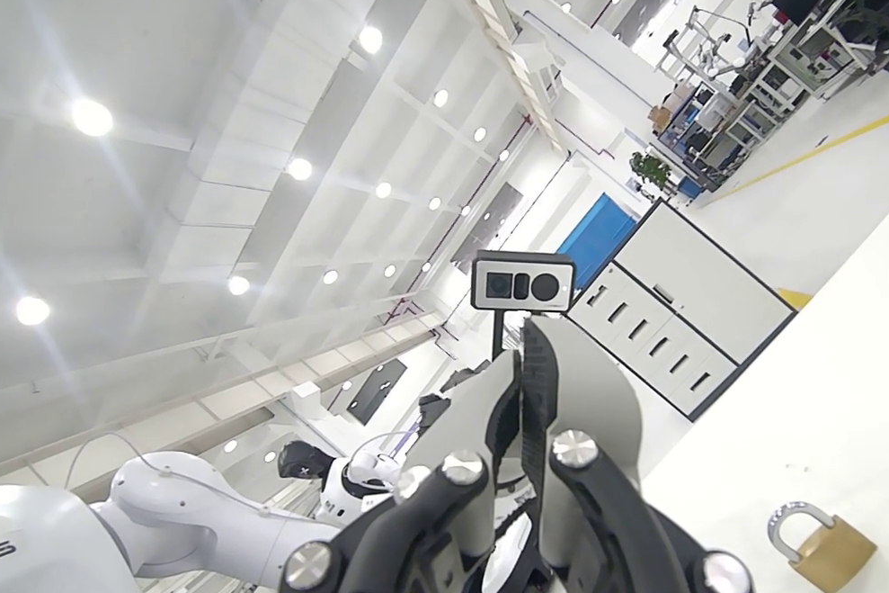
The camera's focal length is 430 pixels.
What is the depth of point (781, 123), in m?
5.488
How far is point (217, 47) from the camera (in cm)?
322.6
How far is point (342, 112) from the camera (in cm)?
458.7
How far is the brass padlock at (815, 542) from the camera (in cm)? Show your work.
Physical span ≈ 4.4 cm
Opposite edges: (794, 571), (837, 515)
Apparent span = √((837 - 794)² + (571 - 515)²) = 71 px
Depth = focal length · physical span / apparent span = 430 · 4.4 / 71 = 26.6 cm
